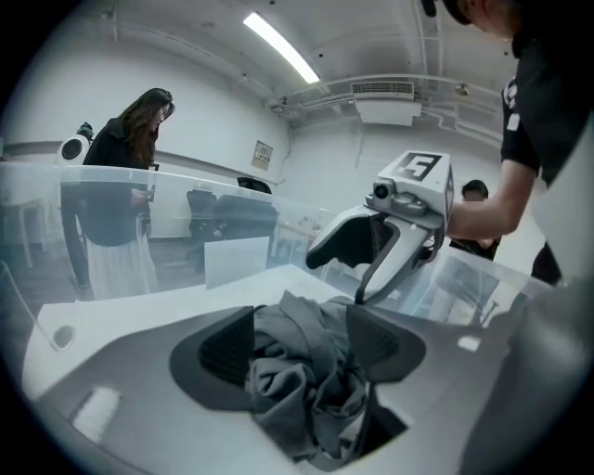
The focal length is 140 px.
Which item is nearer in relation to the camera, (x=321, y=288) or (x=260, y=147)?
(x=321, y=288)

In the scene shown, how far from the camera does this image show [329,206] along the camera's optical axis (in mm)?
2637

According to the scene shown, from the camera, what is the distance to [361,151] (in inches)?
87.99

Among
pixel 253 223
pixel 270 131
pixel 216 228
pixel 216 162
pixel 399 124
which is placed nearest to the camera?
pixel 216 228

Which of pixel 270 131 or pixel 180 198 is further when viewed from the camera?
pixel 270 131

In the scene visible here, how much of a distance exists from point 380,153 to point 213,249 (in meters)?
2.834

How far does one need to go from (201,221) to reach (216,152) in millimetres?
2757

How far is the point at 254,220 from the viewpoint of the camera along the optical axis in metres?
0.285

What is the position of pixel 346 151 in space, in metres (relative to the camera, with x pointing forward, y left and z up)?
(2.385, -0.905, 1.635)

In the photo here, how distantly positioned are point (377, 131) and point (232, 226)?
3052 mm

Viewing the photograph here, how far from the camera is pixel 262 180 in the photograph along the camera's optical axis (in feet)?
10.024

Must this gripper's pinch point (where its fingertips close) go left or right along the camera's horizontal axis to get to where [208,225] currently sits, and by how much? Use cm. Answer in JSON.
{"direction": "left", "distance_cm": 16.2}

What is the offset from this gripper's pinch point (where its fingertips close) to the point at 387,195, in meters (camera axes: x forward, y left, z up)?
(0.044, -0.101, 0.104)

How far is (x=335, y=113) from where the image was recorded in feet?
7.749

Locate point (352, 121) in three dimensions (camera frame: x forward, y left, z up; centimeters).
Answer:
(225.1, -105.6, 230.5)

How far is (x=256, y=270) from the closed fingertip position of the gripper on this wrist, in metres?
0.242

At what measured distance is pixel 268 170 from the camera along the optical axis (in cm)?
306.3

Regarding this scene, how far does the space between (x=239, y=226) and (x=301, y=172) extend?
307.6 cm

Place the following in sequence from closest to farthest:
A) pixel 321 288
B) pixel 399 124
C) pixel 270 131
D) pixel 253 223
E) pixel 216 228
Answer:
pixel 216 228, pixel 253 223, pixel 321 288, pixel 399 124, pixel 270 131

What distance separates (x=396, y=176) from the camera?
148mm

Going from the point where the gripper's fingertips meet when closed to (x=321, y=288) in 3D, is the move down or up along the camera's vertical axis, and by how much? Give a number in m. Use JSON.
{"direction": "down", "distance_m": 0.158}

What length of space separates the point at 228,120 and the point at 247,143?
58.5 cm

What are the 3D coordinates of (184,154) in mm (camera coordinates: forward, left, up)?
(1699, 1889, 1339)

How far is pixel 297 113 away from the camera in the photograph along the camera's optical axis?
254.9 cm

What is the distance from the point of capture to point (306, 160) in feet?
9.486

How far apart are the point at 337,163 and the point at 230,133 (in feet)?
6.982

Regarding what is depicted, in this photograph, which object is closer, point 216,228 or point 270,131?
point 216,228
